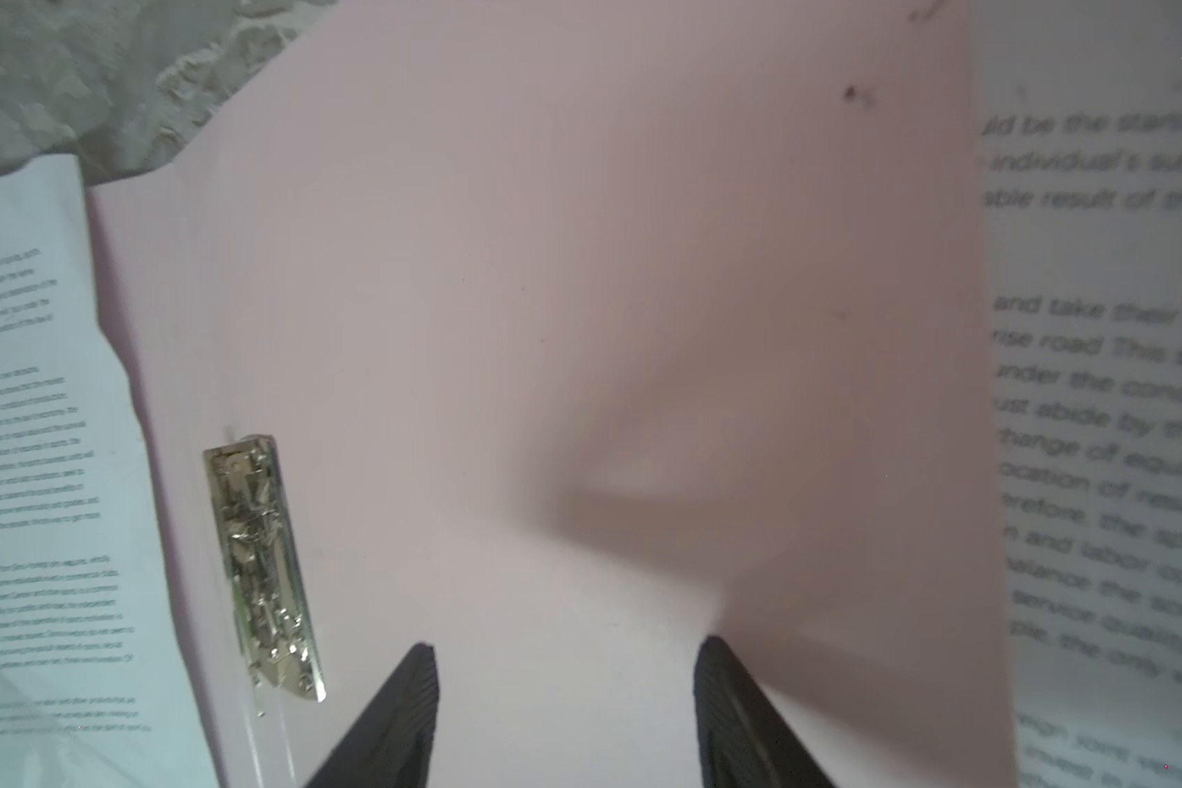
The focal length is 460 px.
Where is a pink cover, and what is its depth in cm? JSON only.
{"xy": [548, 254], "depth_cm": 11.5}
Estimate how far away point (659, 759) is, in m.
0.13
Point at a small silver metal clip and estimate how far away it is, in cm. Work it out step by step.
Pixel: (276, 638)
Edge pixels: (236, 442), (287, 690)
Apparent size = sqrt((287 - 236)^2 + (690 - 442)^2) = 253 px
Actual size: about 9.4 cm
Distance = focal length * actual size / apparent size = 460 * 9.4 / 253 = 17.1 cm
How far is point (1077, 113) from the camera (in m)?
0.08
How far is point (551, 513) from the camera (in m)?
0.13
